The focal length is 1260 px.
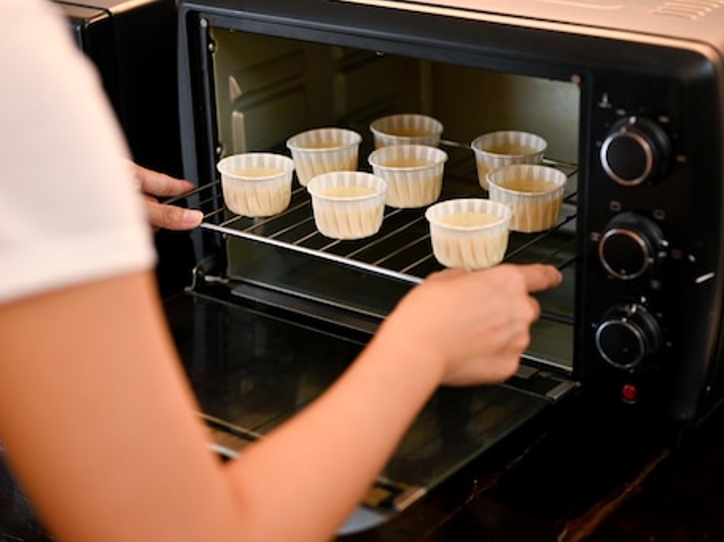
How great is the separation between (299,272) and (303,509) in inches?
21.8

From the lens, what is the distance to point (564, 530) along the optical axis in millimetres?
942

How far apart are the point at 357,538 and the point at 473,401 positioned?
14 centimetres

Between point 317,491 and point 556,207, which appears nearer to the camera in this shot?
point 317,491

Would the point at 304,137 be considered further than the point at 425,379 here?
Yes

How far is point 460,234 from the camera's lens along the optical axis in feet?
3.45

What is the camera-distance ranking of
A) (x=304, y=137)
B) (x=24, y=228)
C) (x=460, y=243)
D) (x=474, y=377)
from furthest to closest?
1. (x=304, y=137)
2. (x=460, y=243)
3. (x=474, y=377)
4. (x=24, y=228)

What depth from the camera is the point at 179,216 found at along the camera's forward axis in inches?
44.5

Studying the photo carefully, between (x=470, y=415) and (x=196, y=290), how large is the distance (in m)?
0.35

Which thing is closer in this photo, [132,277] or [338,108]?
[132,277]

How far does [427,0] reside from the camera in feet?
3.34

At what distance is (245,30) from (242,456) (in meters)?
0.50

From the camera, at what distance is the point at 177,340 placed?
1.09 metres

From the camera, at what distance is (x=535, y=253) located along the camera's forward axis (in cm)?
119

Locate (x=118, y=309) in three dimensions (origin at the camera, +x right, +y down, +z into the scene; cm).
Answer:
(-12, 2, 61)

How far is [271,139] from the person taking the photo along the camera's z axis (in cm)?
126

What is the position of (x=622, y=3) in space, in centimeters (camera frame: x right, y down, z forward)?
(21, -21, 100)

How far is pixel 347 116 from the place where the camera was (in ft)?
4.34

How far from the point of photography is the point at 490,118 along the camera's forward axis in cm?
134

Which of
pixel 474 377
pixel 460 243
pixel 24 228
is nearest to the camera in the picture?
pixel 24 228

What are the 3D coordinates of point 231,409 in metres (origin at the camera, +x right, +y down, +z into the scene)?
(-0.10, 0.11, 0.97)

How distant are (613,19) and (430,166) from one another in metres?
0.27

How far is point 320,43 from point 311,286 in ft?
0.76
